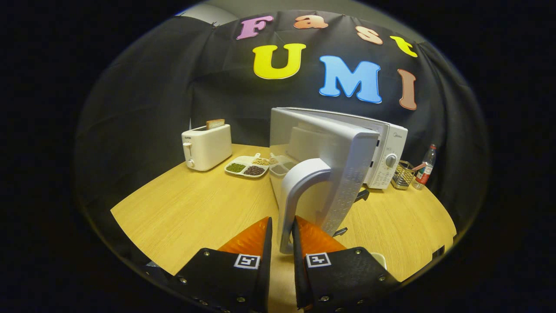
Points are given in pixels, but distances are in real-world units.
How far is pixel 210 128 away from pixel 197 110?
0.493m

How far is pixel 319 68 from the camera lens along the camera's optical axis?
0.588 meters

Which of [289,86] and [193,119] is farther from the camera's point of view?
[193,119]

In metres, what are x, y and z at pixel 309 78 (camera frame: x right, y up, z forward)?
(0.144, 0.517, 0.628)

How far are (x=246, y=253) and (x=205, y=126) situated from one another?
56.7 centimetres

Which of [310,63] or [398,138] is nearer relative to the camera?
[398,138]

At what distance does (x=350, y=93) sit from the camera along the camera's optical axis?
1.996 feet

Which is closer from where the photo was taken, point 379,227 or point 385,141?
point 379,227

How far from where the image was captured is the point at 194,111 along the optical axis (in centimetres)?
77.7

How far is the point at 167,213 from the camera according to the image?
0.252 m

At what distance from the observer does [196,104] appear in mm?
756

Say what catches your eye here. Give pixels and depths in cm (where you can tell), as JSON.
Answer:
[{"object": "wooden table", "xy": [195, 208], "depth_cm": 29.5}, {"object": "white microwave", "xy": [388, 150], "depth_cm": 32.2}, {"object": "wire basket", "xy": [402, 174]}, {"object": "bottle", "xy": [427, 170]}, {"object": "white toaster", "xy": [206, 147], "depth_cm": 44.6}]

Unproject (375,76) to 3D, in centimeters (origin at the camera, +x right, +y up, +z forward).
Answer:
(50.6, 53.6, 50.4)

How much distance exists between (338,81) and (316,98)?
169mm

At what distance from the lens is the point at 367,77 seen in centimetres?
52.6

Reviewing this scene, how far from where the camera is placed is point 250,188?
0.411 meters

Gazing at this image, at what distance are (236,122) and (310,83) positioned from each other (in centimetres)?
49.6

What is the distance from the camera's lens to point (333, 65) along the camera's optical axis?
556mm
